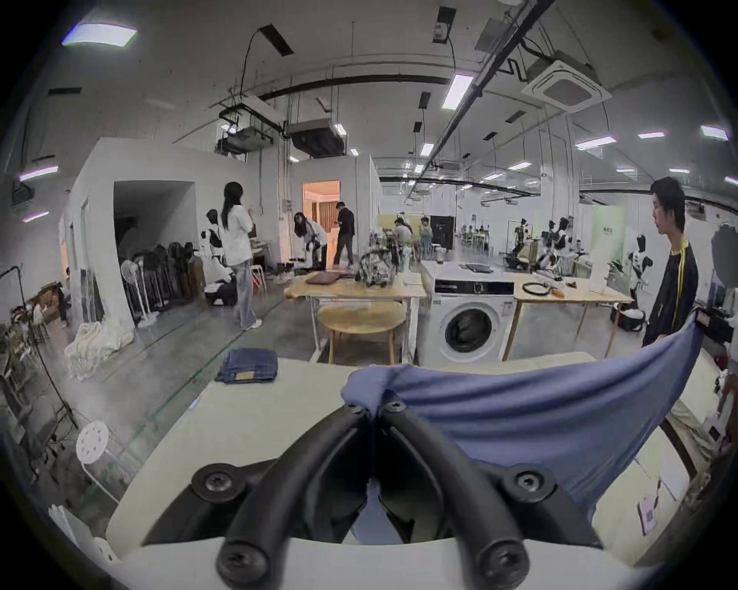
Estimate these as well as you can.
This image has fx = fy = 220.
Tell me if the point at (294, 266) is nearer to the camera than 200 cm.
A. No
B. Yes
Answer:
A. No
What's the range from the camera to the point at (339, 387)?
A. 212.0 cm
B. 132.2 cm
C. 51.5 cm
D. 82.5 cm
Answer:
D. 82.5 cm
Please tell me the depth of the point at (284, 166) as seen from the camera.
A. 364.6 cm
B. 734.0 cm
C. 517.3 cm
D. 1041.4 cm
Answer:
C. 517.3 cm
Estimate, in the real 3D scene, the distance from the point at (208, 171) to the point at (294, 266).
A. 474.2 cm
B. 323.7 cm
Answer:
B. 323.7 cm
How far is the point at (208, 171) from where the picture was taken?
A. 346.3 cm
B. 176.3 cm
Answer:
A. 346.3 cm
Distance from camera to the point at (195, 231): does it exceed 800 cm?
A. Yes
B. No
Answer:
B. No
